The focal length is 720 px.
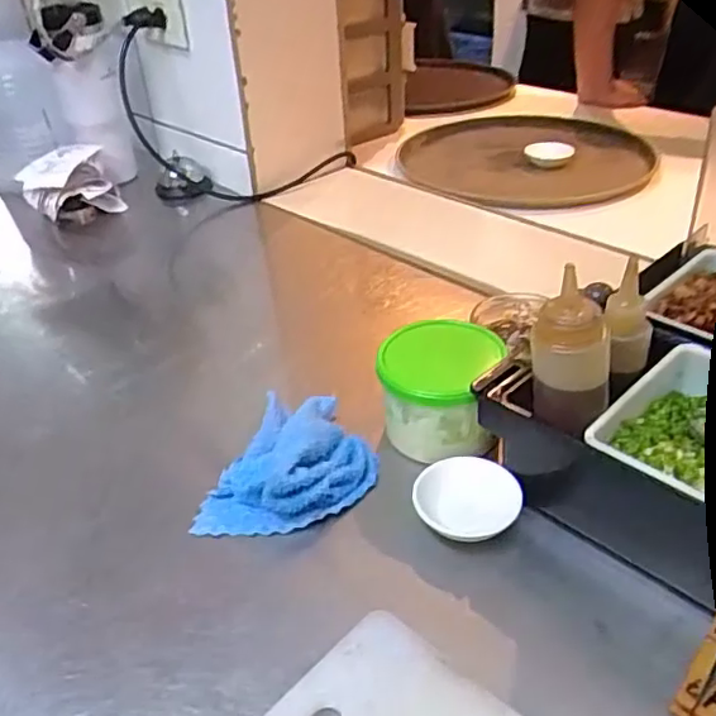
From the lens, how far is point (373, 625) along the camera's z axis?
42.7 centimetres

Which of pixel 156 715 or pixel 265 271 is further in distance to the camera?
pixel 265 271

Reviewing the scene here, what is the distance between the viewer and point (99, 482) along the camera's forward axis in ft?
1.882

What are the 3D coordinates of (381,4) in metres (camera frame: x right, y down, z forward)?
(0.038, -0.571, 1.161)

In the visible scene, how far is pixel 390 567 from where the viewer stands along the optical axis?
1.607 ft

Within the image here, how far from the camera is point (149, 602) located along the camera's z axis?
47.2cm

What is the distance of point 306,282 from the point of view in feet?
3.446

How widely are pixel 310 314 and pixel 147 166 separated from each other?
0.322 metres

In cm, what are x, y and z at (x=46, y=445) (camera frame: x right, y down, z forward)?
(-26.6, 7.5, 61.3)

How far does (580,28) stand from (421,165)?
25.50 inches

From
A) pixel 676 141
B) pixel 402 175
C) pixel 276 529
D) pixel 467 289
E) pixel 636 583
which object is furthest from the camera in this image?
pixel 676 141

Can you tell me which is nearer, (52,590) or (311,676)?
(311,676)

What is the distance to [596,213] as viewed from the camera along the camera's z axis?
0.958 meters

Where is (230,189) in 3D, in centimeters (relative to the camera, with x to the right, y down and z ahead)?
(-18.8, -24.9, 106.3)

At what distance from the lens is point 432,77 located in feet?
4.324

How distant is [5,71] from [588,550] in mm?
1025

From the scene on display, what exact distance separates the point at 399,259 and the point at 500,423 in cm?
36.1

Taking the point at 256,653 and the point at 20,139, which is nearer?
the point at 256,653

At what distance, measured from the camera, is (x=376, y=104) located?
1270 millimetres

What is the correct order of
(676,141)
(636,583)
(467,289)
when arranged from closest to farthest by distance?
(636,583) → (467,289) → (676,141)

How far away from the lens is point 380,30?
119.7cm

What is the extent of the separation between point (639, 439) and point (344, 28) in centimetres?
98.2

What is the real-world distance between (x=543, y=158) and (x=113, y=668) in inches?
35.78
